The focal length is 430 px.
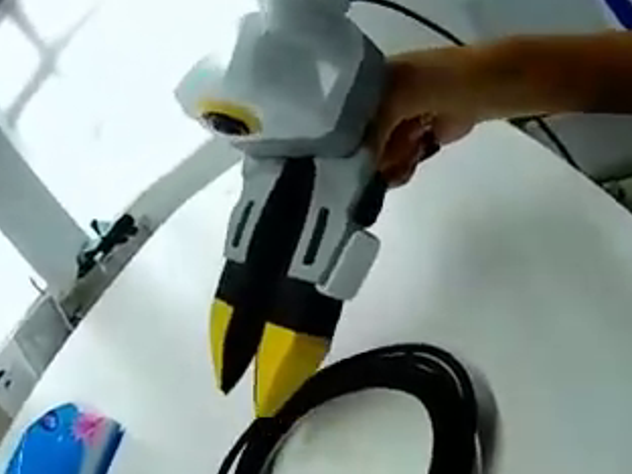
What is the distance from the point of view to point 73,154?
8.145 feet

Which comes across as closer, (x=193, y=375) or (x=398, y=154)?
(x=398, y=154)

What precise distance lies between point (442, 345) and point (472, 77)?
0.145m

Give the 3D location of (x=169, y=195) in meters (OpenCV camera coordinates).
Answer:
(-0.883, -0.284, 2.510)

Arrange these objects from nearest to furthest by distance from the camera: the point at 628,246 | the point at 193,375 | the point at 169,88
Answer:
1. the point at 628,246
2. the point at 193,375
3. the point at 169,88

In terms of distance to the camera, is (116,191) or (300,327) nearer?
(300,327)

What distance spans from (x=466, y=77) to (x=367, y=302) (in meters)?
0.157

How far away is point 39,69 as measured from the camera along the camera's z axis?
2219 mm

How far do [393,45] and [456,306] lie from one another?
2013mm

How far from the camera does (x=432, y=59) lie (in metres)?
0.213

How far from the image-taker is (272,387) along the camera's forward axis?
7.93 inches

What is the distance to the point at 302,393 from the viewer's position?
223 millimetres

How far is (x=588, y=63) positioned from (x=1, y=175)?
341.0 cm

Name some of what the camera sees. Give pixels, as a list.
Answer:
- coiled black cable [353,452]

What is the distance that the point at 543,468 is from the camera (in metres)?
0.118

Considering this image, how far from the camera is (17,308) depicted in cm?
310.3

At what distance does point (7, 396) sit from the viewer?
99.50 inches

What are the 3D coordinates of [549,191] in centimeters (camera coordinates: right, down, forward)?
(15.9, -4.0, 26.7)
